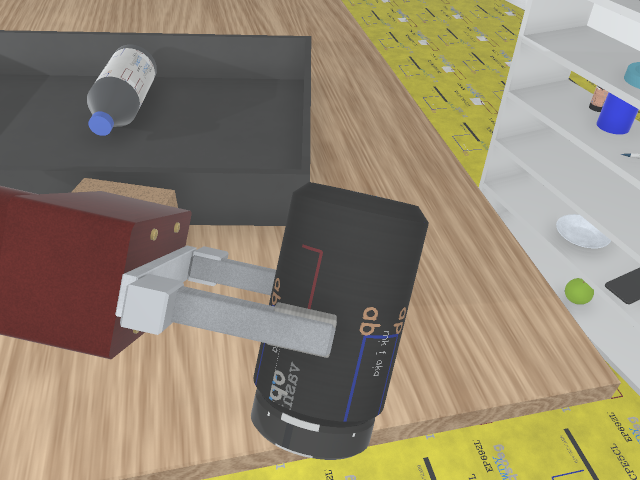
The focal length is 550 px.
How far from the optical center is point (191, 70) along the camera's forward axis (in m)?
0.936

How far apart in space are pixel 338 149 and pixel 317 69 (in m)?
0.268

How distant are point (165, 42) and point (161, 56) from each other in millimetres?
26

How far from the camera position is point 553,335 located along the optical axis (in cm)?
54.1

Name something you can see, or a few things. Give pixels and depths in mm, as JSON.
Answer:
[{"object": "bottle", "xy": [120, 89], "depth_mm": 773}]

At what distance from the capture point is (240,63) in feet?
3.047

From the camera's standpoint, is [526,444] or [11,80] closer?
[11,80]

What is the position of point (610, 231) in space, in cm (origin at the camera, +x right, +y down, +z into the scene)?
(70.7, -2.1, 133.9)

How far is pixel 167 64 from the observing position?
92.9cm

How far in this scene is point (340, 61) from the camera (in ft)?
3.333

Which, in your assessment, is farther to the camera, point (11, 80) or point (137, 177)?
point (11, 80)

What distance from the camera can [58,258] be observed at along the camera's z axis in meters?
0.210

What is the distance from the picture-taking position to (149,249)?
0.235m

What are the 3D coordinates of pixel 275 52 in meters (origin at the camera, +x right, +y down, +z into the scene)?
(-0.074, -0.312, 0.917)

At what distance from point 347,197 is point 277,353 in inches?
2.86

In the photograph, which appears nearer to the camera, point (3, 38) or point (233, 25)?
point (3, 38)

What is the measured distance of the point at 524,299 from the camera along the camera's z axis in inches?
22.70

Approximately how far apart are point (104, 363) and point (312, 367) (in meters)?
0.346
